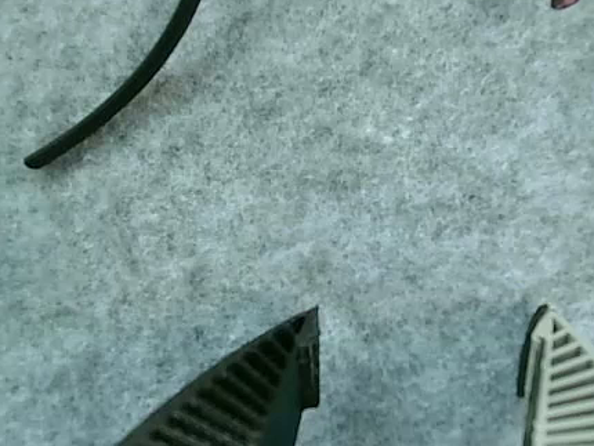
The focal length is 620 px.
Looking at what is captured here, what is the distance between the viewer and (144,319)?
0.466 feet

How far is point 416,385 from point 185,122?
0.250ft

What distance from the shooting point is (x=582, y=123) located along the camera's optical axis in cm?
12.3

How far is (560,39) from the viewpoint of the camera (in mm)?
125

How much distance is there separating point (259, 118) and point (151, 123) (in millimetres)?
25

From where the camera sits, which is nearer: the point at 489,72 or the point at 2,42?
the point at 489,72

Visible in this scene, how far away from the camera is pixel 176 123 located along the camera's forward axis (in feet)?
0.469

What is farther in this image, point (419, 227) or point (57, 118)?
point (57, 118)

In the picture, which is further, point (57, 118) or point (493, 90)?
point (57, 118)

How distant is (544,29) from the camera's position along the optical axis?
0.414 ft

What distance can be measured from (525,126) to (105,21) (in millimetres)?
96

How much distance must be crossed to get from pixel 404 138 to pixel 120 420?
0.289ft

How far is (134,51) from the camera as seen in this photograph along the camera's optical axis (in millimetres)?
146

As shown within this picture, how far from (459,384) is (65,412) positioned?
8.8 cm

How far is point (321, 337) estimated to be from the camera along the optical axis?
13.2cm

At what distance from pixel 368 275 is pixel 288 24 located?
0.189ft

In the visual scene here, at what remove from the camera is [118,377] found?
0.468ft

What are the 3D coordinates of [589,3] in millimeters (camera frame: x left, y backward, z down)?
(-60, -125, -45)

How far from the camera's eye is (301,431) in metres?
0.131

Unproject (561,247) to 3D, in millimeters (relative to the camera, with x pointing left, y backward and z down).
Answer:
(-53, -122, 5)

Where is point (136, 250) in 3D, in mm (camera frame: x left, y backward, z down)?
(36, -143, 6)
